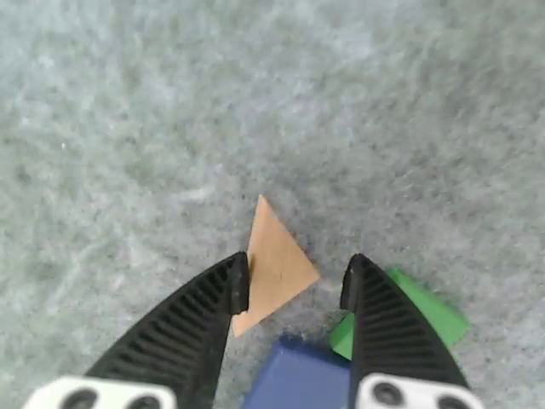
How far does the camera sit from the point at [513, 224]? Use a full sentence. The depth of the point at [513, 224] is 137 mm.
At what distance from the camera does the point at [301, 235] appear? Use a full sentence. Seen from the camera, the point at [301, 235] lies at a depth of 130 mm.
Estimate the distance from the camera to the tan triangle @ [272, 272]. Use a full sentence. The tan triangle @ [272, 272] is at a depth of 131 mm.
